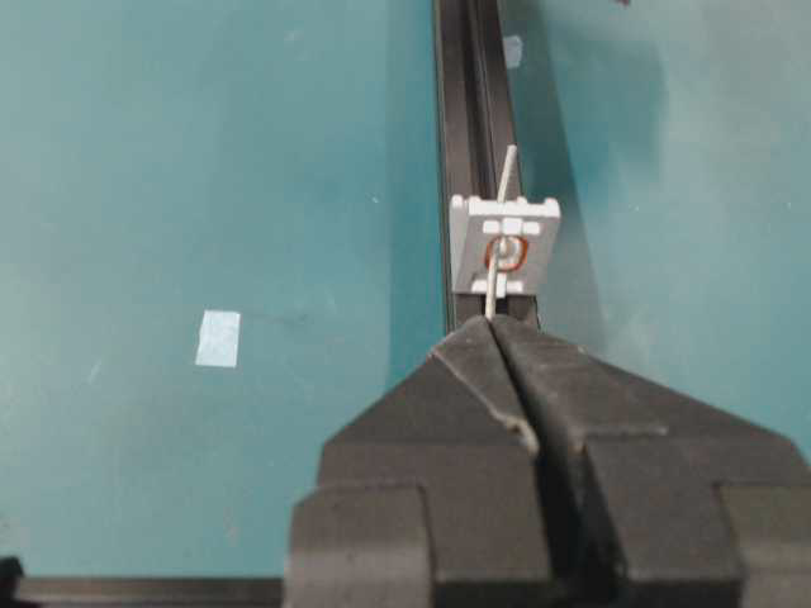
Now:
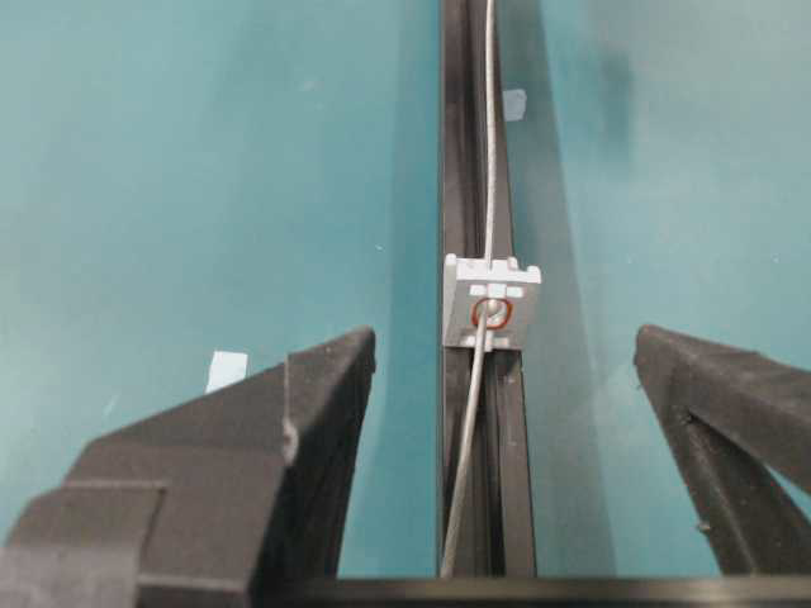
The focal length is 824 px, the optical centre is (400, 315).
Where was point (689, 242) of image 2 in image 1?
[700, 185]
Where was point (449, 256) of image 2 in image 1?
[455, 198]
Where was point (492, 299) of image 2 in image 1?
[506, 237]
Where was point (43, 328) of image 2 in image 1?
[20, 291]
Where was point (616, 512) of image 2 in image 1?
hidden
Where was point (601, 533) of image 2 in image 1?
hidden
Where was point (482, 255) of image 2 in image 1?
[490, 194]
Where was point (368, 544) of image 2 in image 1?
hidden
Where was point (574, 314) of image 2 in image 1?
[584, 262]
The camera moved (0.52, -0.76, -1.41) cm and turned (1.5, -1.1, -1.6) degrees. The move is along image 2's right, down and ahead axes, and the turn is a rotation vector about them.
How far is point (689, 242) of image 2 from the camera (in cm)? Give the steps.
In image 1: (700, 185)
Lens distortion: small
With the camera's turn undone = (700, 185) rotated by (-1.5, 1.1, 1.6) degrees = (720, 215)
Disparity in x = 720 − 689 = 31 px
Pixels from centre = 720 − 400 = 320 px
Depth = (focal length × move right − pixels from centre × move ahead) ÷ disparity = (824 × 0.52 − 320 × (-1.41)) ÷ 31 = (428.48 − (-451.2)) ÷ 31 = 879.68 ÷ 31 = 28.4 cm
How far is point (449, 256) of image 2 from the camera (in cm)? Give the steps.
In image 1: (455, 198)
Lens distortion: small
With the camera's turn undone = (455, 198) rotated by (-1.5, 1.1, 1.6) degrees = (474, 222)
Disparity in y = 222 − 256 = -34 px
Pixels from centre = 222 − 315 = -93 px
Depth = (focal length × move down − pixels from centre × move ahead) ÷ disparity = (824 × (-0.76) − (-93) × (-1.41)) ÷ (-34) = (-626.24 − 131.13) ÷ (-34) = -757.37 ÷ (-34) = 22.3 cm
